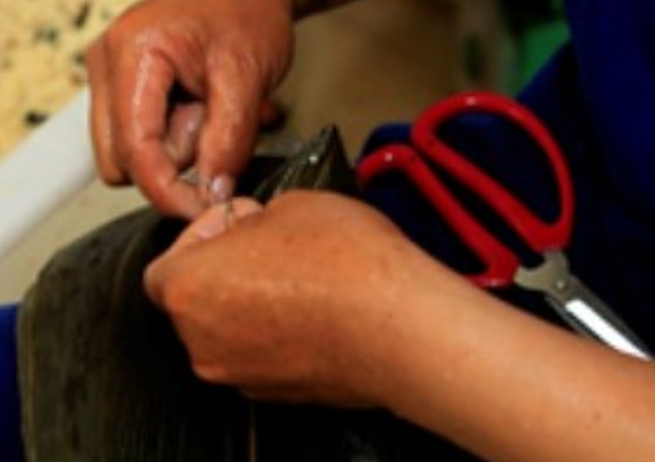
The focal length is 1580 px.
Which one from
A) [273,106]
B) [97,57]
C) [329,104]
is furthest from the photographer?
[329,104]

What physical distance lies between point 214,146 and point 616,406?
1.12ft

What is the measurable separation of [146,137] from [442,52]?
105 centimetres

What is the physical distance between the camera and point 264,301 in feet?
2.47

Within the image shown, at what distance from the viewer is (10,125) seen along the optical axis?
1396 millimetres

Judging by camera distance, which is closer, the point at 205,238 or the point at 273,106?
the point at 205,238

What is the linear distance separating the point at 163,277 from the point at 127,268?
0.25 ft

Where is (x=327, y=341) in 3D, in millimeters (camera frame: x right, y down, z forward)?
(0, 52, 739)

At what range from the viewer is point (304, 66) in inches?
60.5

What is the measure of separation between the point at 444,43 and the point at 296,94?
516 millimetres

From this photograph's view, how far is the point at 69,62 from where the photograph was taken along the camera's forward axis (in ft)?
4.67

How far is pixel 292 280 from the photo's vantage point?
2.44 ft

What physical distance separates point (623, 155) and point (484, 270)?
98mm

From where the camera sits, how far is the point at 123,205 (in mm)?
1149

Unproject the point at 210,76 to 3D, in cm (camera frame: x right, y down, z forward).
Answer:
(-7, -9, 93)

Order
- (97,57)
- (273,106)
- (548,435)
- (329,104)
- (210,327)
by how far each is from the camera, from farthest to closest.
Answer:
1. (329,104)
2. (273,106)
3. (97,57)
4. (210,327)
5. (548,435)

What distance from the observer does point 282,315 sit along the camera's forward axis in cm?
75

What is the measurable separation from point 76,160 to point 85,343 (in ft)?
0.81

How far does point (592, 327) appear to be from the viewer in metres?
0.82

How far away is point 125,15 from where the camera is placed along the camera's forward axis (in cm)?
96

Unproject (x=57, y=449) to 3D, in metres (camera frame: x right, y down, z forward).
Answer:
(-0.14, 0.11, 0.81)

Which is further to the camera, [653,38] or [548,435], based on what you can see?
[653,38]

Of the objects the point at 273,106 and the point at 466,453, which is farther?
the point at 273,106
